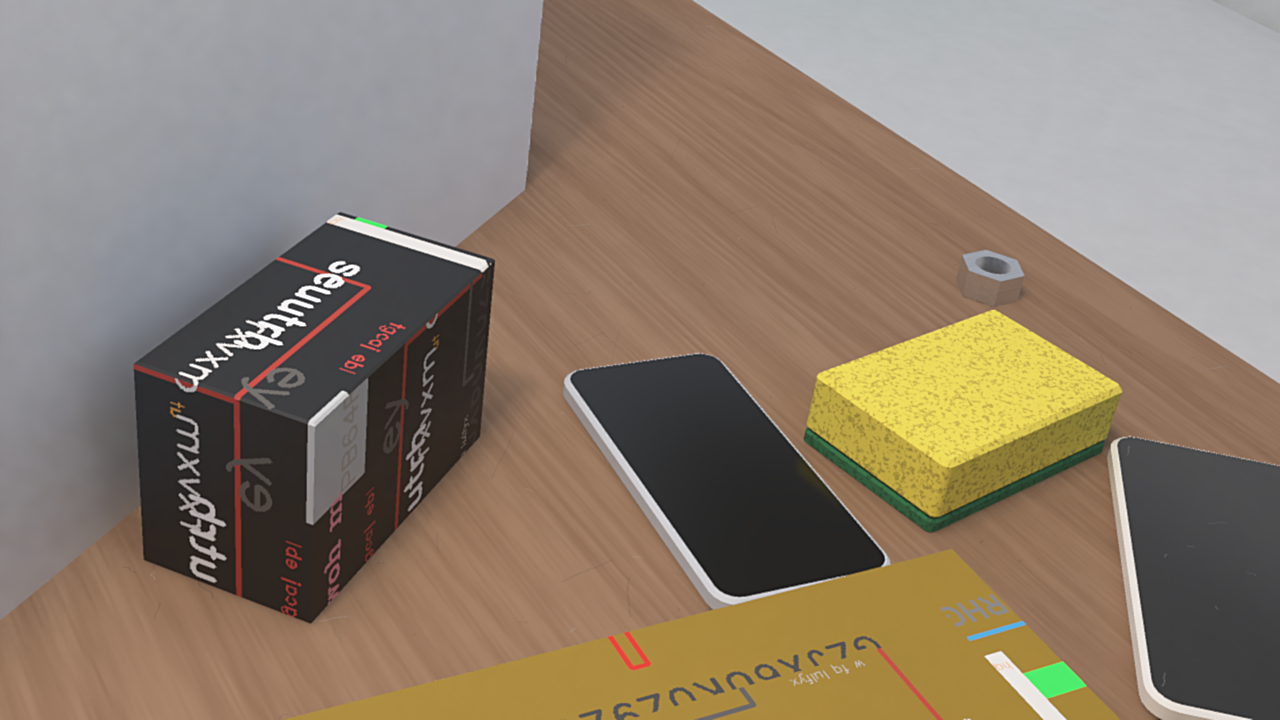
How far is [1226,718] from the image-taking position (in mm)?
496

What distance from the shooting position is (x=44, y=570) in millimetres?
490

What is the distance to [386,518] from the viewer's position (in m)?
0.523

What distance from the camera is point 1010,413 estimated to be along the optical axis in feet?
1.921

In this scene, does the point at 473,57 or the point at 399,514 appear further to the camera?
the point at 473,57

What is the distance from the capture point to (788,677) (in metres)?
0.403

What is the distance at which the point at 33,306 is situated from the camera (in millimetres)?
446

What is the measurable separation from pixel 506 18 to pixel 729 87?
0.245 meters

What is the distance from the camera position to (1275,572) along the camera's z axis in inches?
22.14

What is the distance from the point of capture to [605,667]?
398 millimetres

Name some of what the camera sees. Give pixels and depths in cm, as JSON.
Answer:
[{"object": "phone", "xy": [718, 478], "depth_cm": 56.9}, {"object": "nut", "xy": [989, 278], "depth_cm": 71.4}]

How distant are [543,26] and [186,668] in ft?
1.844

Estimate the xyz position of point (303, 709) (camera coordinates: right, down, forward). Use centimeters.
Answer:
(-9.7, 10.1, 46.2)

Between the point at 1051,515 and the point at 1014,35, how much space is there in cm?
268.7

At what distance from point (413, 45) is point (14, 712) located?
0.939 ft

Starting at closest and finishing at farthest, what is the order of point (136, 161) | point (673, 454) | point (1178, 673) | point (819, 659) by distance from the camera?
point (819, 659) < point (136, 161) < point (1178, 673) < point (673, 454)

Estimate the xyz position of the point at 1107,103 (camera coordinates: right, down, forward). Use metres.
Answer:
(0.837, -0.459, 2.870)

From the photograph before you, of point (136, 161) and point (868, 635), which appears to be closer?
point (868, 635)
